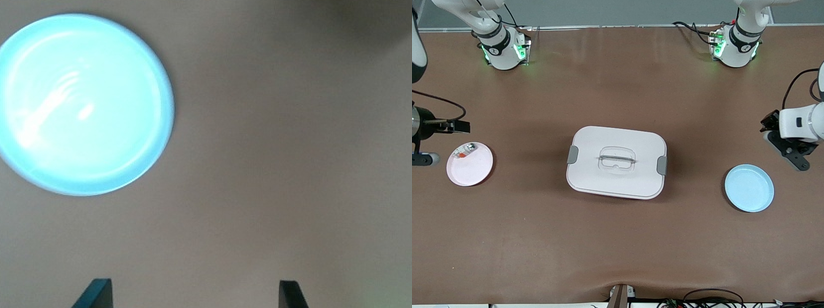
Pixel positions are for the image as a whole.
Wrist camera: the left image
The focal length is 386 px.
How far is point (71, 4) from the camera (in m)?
0.379
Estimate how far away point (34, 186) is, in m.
0.425
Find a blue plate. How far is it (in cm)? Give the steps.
Location: (76, 105)
Opposite edges: (77, 14), (77, 195)
Apparent size = 195 − 14 = 181 px
Actual size ≈ 18.7 cm
Depth = focal length × actual size / apparent size = 386 × 18.7 / 181 = 39.9 cm
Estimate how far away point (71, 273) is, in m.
0.464
